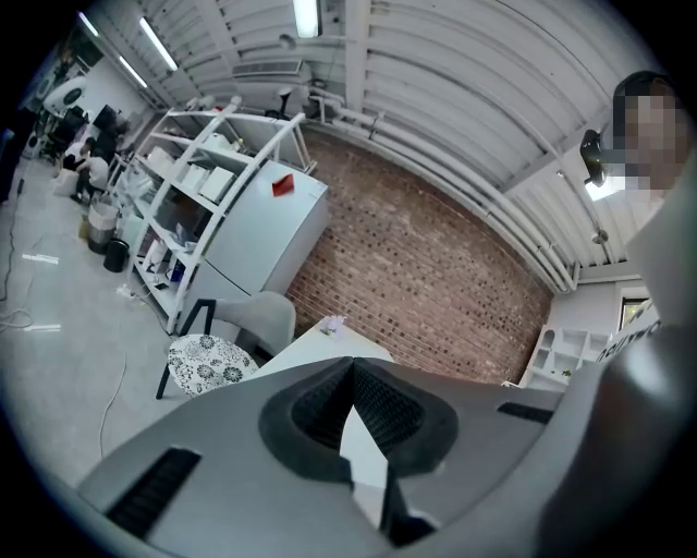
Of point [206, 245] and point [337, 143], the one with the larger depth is point [337, 143].
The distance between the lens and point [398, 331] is 153 centimetres.
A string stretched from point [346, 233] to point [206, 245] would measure 120 centimetres.
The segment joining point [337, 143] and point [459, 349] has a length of 279 centimetres.
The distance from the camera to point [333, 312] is 153 centimetres.
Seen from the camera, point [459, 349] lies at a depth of 154 centimetres.
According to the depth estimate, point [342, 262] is 157 centimetres from the camera.
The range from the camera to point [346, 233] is 159 centimetres.
